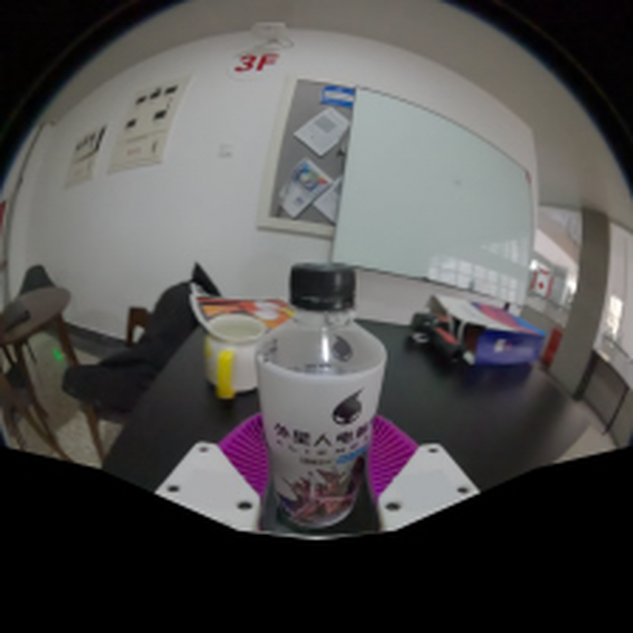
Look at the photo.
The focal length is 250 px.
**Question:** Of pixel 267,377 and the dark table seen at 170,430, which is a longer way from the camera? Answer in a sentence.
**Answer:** The dark table seen at 170,430 lies farther out.

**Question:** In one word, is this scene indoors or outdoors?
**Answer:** Indoors

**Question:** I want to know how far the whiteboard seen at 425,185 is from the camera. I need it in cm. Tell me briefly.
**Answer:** 89.5 cm from the camera.

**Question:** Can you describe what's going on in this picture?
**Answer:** A fisheye view shows a drink bottle with a black cap held up close by a gripper with purple ribbed fingers. Behind it is a dark table with a white mug with a yellow handle and a colourful box. On the white wall beyond are a whiteboard, a pinboard with papers and a red "3F" sign.

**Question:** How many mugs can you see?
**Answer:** Just one.

